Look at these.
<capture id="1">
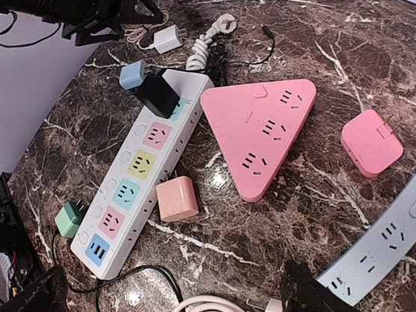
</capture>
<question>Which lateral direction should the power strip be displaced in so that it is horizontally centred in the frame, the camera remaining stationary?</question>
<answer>Right</answer>
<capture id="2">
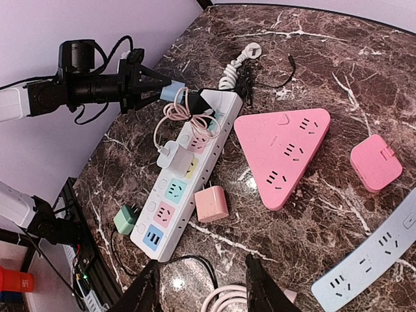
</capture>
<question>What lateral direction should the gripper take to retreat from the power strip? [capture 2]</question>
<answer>Left</answer>
